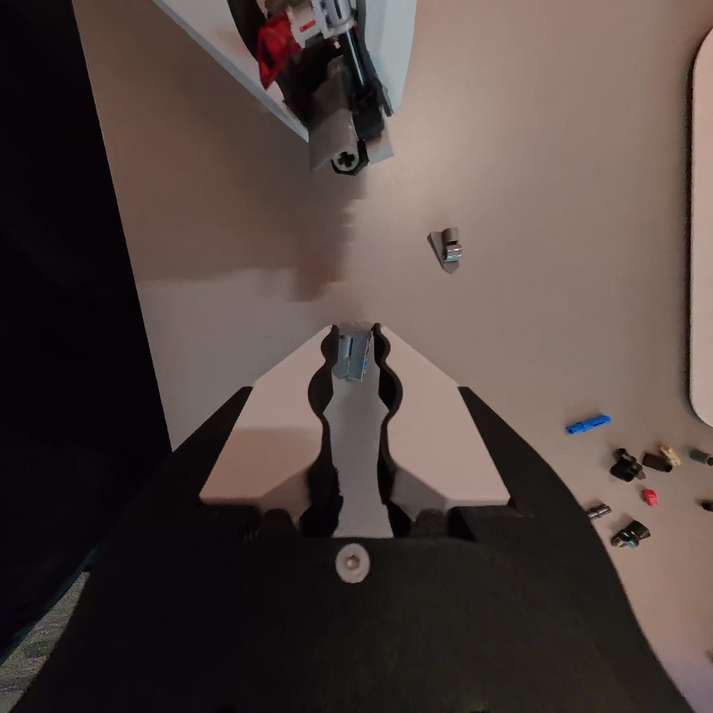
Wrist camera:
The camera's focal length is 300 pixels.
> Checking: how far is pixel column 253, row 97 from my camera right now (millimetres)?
Looks like 147mm.
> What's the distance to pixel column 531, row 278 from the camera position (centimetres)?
I'd say 16.8cm.
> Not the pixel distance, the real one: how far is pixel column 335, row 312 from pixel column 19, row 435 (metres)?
Best guess: 0.180m.
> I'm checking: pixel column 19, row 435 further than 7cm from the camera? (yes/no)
Yes.
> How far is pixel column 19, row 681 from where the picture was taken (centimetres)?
Estimated at 105.4cm.
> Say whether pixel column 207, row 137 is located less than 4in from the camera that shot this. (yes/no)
No.
